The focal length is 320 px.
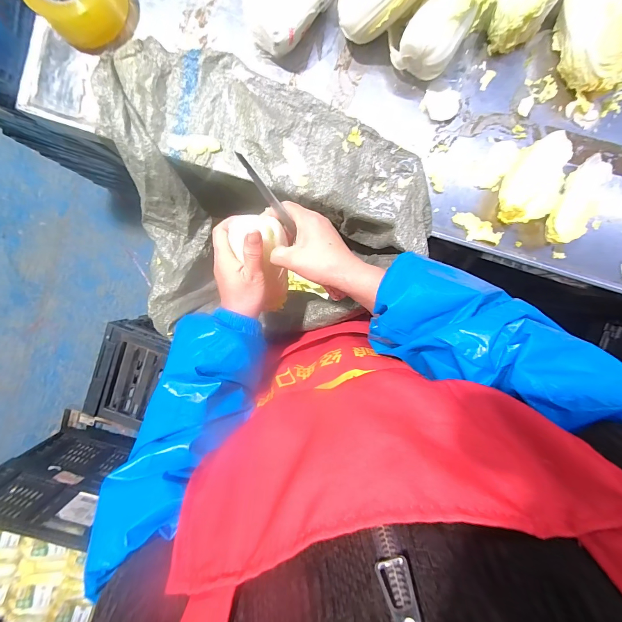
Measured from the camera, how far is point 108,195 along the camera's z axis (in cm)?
119.0

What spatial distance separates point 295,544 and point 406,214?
419 mm

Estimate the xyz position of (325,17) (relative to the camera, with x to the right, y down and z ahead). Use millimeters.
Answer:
(20, -412, 451)

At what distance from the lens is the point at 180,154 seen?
0.465m

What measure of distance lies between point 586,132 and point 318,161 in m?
0.381

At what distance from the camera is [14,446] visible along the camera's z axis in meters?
1.318

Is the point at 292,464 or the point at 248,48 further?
the point at 248,48

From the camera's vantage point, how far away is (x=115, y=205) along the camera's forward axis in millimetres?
1195

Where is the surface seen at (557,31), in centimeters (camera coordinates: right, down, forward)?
(33.3, -37.7, 43.5)

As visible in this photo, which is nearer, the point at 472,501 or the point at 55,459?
the point at 472,501

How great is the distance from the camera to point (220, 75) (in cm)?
45.3

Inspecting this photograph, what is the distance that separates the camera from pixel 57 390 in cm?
129.3

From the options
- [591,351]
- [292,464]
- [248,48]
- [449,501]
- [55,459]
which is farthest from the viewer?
[55,459]

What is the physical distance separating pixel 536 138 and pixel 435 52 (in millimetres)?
188

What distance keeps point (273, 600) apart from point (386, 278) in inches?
10.16

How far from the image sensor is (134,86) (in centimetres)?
45.0

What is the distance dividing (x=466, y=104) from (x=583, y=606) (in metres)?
0.537

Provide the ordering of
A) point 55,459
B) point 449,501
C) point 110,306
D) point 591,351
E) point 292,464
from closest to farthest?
point 449,501 → point 292,464 → point 591,351 → point 55,459 → point 110,306

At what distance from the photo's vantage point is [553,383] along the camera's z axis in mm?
230

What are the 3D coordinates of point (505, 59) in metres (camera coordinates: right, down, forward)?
(0.273, -0.353, 0.452)

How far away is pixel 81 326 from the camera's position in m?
1.260

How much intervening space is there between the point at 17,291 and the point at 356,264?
1.483m

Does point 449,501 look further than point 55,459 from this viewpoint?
No
